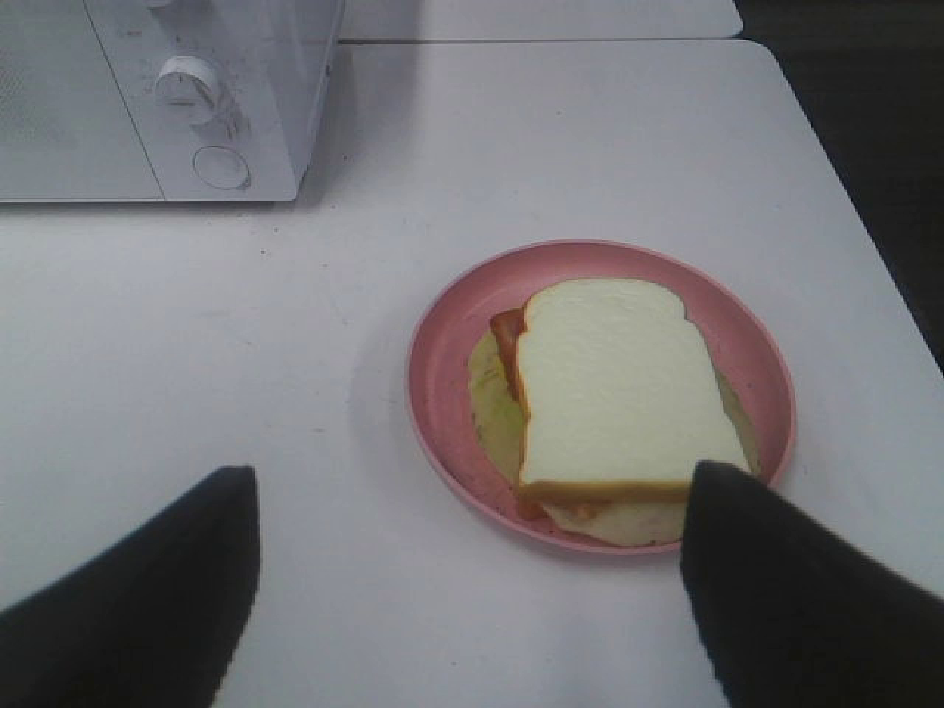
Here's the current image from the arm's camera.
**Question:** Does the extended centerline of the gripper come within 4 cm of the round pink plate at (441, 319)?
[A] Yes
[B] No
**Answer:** [B]

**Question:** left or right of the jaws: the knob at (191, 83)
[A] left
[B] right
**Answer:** [A]

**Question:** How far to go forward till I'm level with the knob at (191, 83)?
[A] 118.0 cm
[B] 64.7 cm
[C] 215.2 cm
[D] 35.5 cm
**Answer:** [D]

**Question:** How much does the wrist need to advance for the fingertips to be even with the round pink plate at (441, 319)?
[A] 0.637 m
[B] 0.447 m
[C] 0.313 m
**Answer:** [C]

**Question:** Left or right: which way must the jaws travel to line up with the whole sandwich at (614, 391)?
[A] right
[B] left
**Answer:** [A]

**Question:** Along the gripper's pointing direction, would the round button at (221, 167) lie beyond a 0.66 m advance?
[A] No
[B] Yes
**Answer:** [A]

